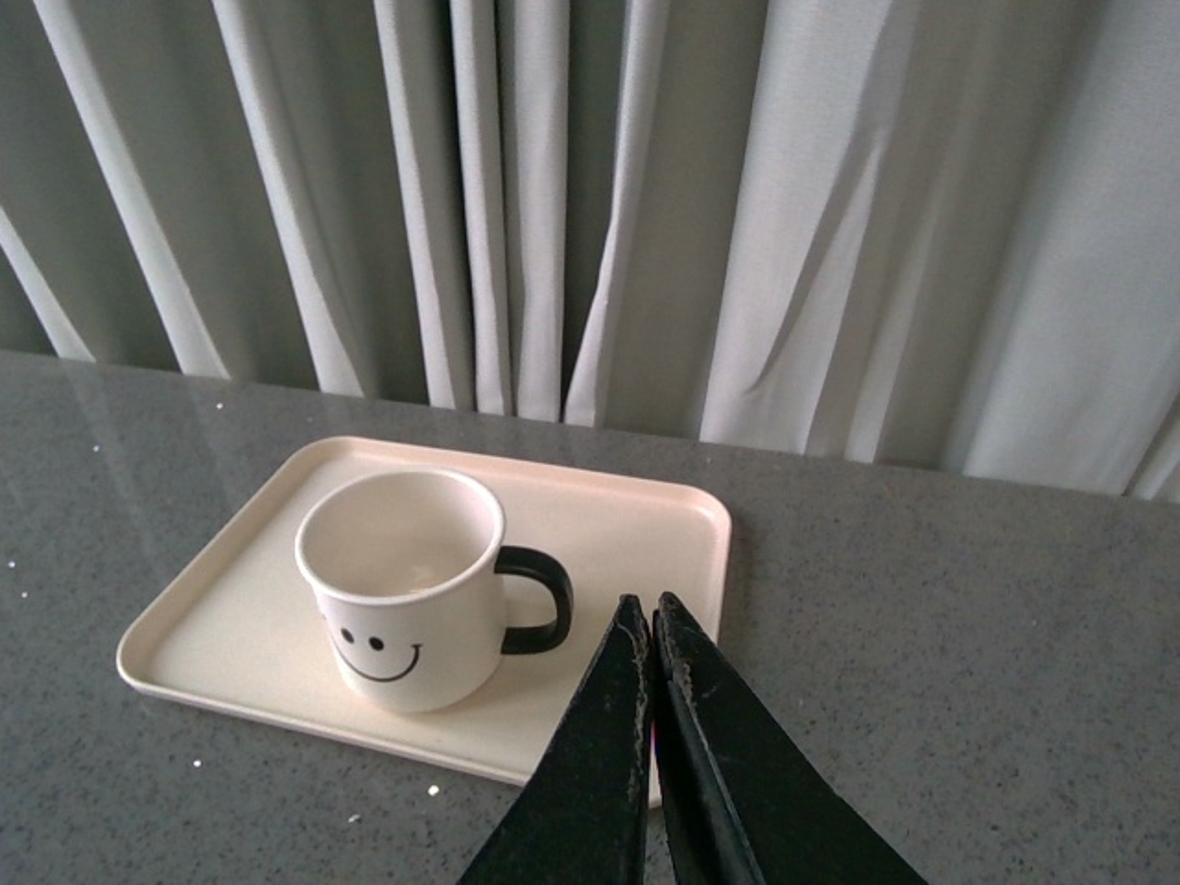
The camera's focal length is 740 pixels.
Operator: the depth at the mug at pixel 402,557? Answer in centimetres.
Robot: ~39.7cm
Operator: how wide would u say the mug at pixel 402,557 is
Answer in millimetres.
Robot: ~88mm
